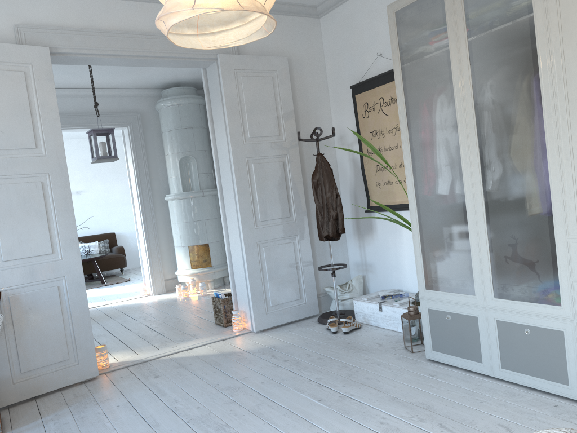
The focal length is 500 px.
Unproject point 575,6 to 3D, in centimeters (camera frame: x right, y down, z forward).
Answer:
(120, -92, 210)

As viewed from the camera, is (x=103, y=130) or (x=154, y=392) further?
(x=103, y=130)

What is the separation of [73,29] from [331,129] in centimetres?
234

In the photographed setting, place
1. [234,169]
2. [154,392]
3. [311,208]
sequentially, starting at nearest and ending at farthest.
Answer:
[154,392]
[234,169]
[311,208]

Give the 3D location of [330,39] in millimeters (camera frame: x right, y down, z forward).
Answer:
(390, -1730, 4637)

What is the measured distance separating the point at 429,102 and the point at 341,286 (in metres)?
2.32

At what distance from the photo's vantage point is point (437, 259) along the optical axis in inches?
217

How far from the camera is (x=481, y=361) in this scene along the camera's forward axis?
2767 mm

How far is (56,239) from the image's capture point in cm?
343

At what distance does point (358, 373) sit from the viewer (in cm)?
304

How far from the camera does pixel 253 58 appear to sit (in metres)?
4.26

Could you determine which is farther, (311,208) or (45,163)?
(311,208)

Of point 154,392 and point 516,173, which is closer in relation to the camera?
point 154,392

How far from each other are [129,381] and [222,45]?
2662 mm

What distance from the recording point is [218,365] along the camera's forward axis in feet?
11.6

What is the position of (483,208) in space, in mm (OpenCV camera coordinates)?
(1020, -88, 2618)

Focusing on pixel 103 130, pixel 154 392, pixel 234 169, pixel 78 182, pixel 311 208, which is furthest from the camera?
pixel 78 182

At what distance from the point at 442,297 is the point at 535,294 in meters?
1.78

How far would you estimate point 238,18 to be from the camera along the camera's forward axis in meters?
1.51

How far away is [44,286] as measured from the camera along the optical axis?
337cm

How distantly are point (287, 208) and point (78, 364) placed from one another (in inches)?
81.1

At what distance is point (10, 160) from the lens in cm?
326

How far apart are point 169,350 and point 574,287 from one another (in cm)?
293
